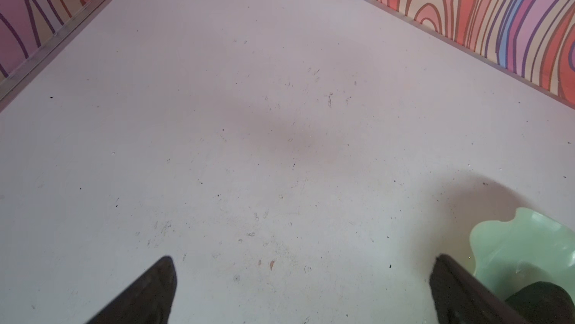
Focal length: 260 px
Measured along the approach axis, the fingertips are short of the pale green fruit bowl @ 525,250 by 14.3 centimetres.
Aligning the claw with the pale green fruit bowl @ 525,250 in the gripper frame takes 26.4 centimetres right and 16.8 centimetres down.
